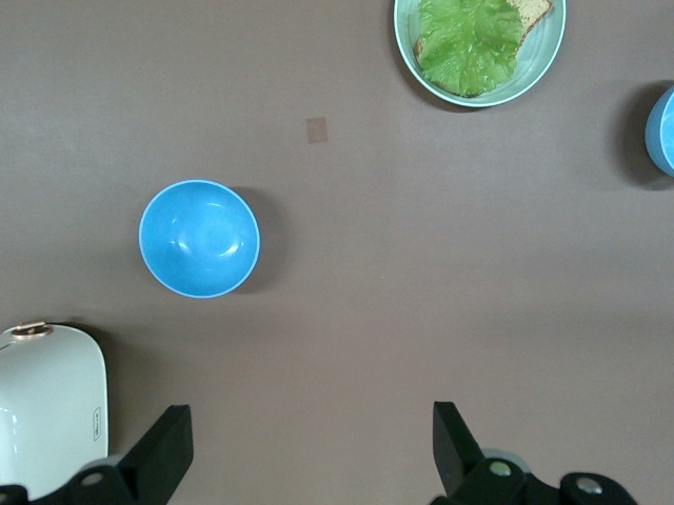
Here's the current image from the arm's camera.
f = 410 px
(1) Toward the blue bowl located at (200, 231), does the white toaster need to move up or down in the image?
Solution: up
(2) To place the white toaster at the horizontal centre of the image, should we move it left or right?
Solution: right
(3) Does a 0.1 metres forward stroke of the gripper leave the fingertips short of the blue bowl located at (200, 231)?
Solution: yes
(4) With the white toaster as reference, answer right or left: where is the blue bowl located at (200, 231) in the image?
Solution: right
